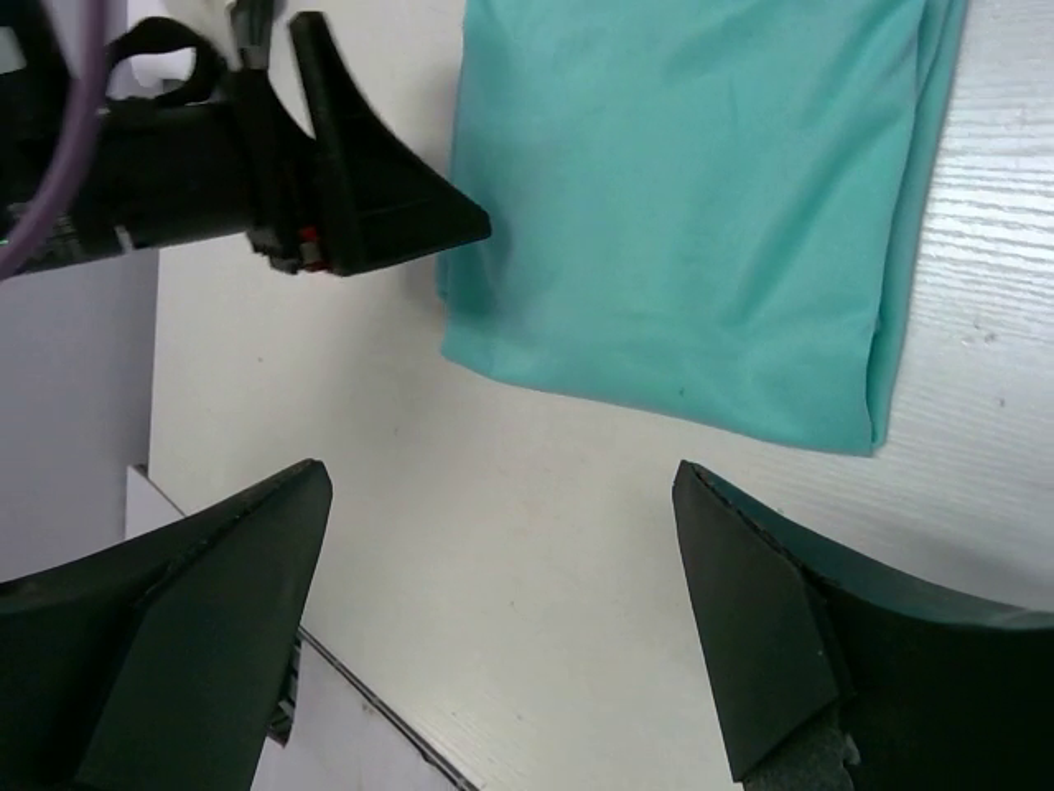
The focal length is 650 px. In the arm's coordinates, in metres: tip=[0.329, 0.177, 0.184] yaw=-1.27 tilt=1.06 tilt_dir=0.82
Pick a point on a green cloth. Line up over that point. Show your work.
Green cloth: pixel (697, 173)
Going straight down, the gripper lands at: (772, 439)
Error right in the picture ≈ -0.033 m
Error up in the picture ≈ 0.118 m
Picture right, in the arm's axes = (cos(yaw), sin(yaw)) = (cos(-1.27), sin(-1.27)) = (0.296, -0.955)
Picture up, in the arm's axes = (-sin(yaw), cos(yaw)) = (0.955, 0.296)
Move = error right × picture right + error up × picture up = -0.033 × (0.296, -0.955) + 0.118 × (0.955, 0.296) = (0.103, 0.066) m
Target = tip + move = (0.329, 0.177) + (0.103, 0.066) = (0.432, 0.243) m
Distance to move = √(0.103² + 0.066²) = 0.122 m
Lined up to begin with (within 0.02 m)? 0.122 ≥ 0.02, so no
